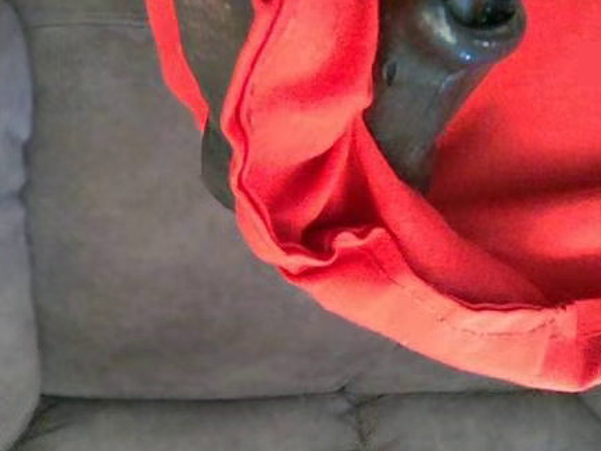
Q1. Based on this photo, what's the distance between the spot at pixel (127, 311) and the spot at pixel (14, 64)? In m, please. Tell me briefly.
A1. 0.282 meters

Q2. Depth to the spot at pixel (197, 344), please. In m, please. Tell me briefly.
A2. That's 0.644 meters.

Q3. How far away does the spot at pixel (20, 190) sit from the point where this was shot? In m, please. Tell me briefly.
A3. Somewhere near 0.439 meters.

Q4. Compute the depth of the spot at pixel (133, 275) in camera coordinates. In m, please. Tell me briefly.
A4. Close to 0.533 meters.

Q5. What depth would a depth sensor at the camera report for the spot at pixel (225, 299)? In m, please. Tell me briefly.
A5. Around 0.581 meters.

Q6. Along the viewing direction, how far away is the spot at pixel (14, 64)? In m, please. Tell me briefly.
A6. It's roughly 0.372 meters from the lens.

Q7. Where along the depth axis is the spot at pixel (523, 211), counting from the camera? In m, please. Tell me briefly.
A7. About 0.094 meters from the camera.

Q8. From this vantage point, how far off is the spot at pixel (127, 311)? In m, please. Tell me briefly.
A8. 0.572 meters, roughly.

